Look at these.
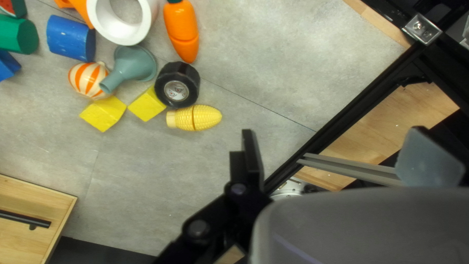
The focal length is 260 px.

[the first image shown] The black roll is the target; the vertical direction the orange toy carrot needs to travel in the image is down.
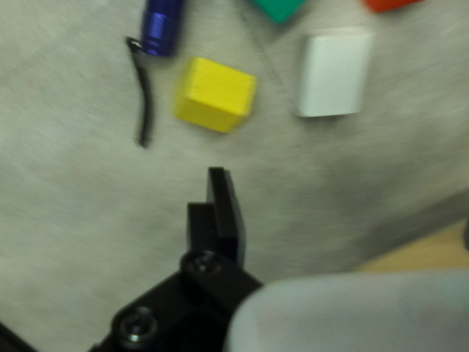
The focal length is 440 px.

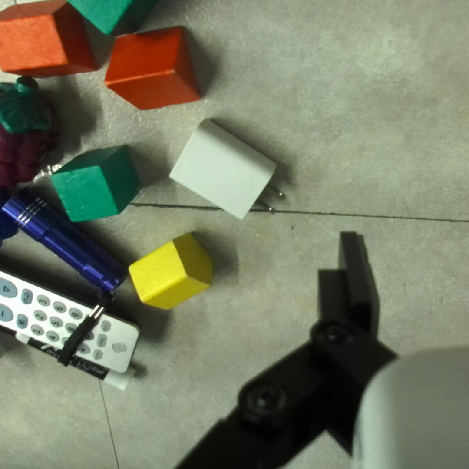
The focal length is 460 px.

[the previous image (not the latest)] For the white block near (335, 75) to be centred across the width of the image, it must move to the left.
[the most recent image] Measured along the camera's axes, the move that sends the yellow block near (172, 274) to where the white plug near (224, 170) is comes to 3.7 cm right, 6.4 cm up and 2.1 cm back.
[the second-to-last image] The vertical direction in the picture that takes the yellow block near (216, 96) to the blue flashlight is up.
